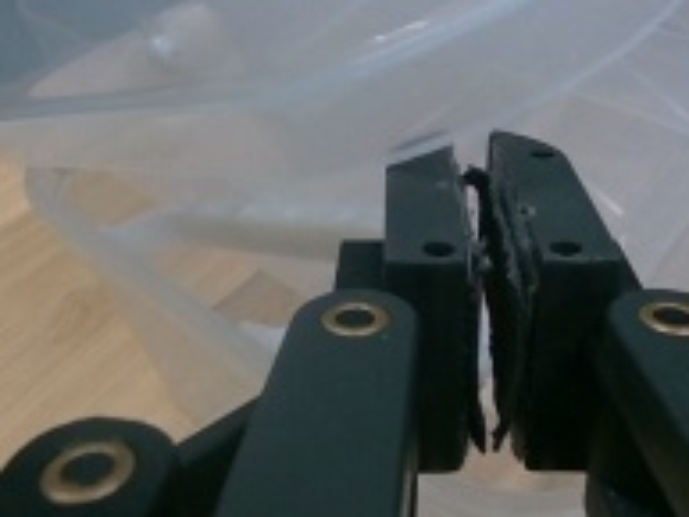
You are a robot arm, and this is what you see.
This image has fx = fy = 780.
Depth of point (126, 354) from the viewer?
298 mm
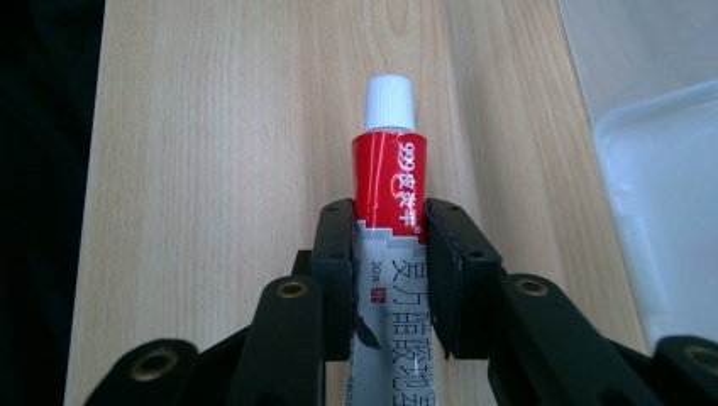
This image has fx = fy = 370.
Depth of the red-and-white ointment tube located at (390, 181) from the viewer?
93 mm
